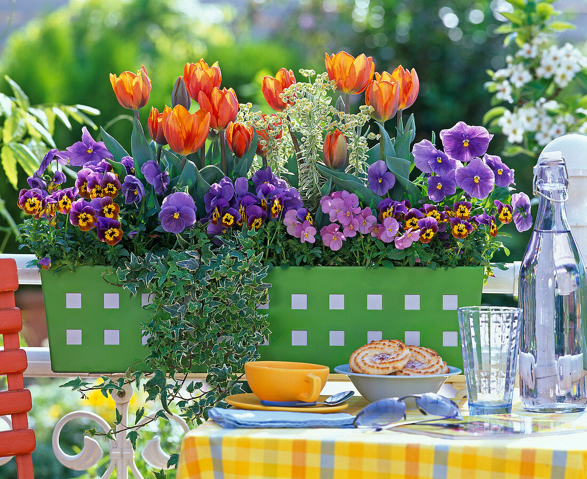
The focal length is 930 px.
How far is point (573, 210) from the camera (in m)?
1.552
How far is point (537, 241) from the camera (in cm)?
131.1
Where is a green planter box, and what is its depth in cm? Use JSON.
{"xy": [291, 308], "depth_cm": 146.6}
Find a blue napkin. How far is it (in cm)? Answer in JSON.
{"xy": [278, 419], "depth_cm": 116.2}
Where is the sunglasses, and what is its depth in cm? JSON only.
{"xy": [398, 408], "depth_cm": 116.8}
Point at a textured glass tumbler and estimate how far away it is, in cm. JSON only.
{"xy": [489, 356], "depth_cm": 122.3}
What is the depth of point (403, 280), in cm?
144.8
